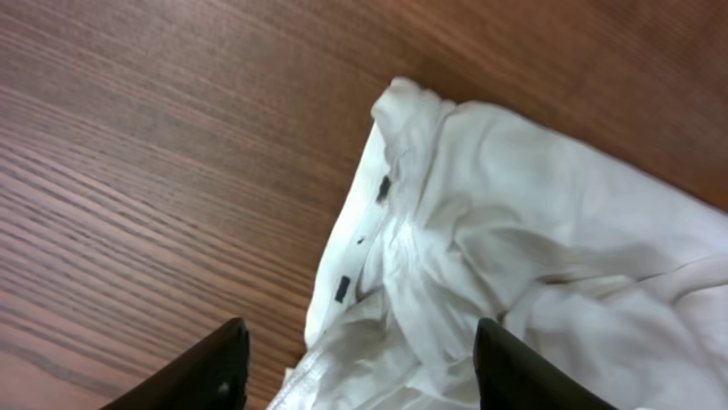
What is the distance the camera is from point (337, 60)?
0.512 feet

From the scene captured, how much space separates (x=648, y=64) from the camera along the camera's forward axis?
0.165 meters

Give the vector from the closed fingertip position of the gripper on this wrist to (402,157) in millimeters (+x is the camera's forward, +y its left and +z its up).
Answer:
(64, -17, 55)

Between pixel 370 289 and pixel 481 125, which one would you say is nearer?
pixel 481 125

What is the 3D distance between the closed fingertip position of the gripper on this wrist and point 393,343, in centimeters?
9.2

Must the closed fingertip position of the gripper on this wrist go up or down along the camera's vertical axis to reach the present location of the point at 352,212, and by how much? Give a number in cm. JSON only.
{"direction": "up", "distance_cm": 3.1}

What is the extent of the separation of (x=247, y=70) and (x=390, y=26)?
0.206ft

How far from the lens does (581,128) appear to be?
0.567ft

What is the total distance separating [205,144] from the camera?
0.164m

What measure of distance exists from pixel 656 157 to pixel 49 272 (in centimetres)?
30.5

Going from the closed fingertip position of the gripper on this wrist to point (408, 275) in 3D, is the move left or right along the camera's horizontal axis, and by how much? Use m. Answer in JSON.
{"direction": "right", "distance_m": 0.022}

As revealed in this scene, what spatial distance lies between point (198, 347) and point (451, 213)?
0.415 ft

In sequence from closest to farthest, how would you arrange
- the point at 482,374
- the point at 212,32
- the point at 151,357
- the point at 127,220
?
the point at 482,374
the point at 212,32
the point at 127,220
the point at 151,357

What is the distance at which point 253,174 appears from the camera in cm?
17.0

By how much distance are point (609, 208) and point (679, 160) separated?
1.58 inches

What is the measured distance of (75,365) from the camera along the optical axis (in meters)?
0.199

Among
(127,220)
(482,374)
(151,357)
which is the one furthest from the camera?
(151,357)

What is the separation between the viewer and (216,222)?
17.7 cm

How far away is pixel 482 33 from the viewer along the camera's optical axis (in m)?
0.156

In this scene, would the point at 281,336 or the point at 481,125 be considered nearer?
the point at 481,125

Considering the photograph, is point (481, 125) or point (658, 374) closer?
point (481, 125)

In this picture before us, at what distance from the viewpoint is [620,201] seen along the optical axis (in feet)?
0.613

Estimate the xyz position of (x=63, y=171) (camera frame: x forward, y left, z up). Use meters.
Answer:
(0.164, 0.135, 0.016)

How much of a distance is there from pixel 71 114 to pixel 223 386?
14.5 centimetres

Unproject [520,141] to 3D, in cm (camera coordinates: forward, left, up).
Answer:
(17.1, -7.2, 3.0)

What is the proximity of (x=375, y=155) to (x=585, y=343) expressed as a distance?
142mm

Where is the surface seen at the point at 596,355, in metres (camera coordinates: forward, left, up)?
(0.186, -0.118, -0.076)
